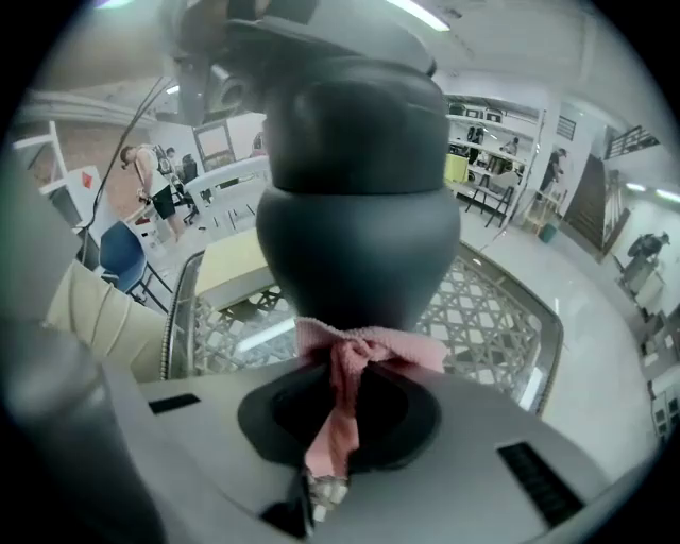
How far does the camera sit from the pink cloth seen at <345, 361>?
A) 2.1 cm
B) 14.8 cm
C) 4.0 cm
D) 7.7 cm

D) 7.7 cm

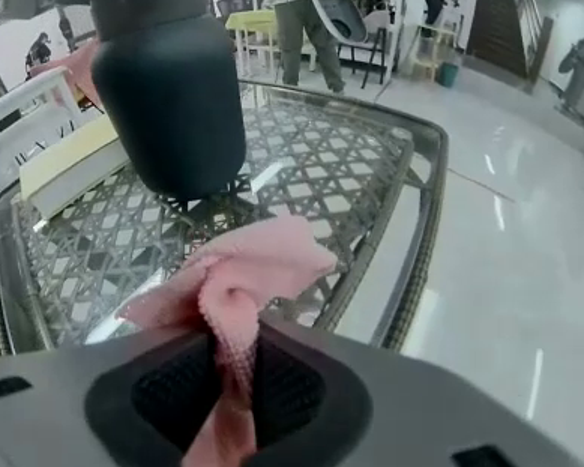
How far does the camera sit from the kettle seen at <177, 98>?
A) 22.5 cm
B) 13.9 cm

B) 13.9 cm

